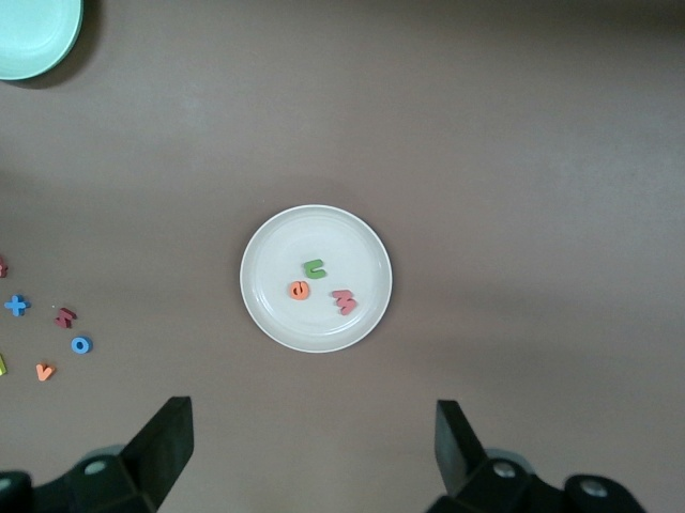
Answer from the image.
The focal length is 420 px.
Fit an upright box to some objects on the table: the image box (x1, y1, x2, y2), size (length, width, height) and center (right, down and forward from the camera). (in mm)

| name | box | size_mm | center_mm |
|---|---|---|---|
| white plate | [240, 205, 392, 353] | [194, 194, 20] | [-35, 32, 556] |

